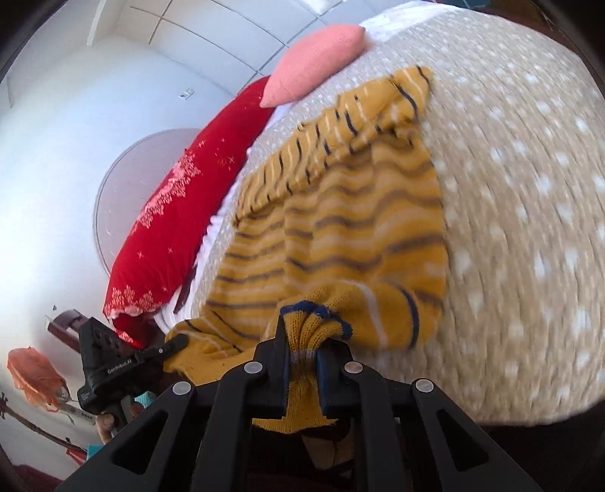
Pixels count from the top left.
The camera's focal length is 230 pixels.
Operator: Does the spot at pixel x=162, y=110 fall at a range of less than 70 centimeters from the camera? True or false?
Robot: False.
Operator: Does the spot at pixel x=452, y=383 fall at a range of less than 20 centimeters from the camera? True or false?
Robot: True.
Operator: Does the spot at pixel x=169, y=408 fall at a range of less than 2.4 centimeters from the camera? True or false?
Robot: False.
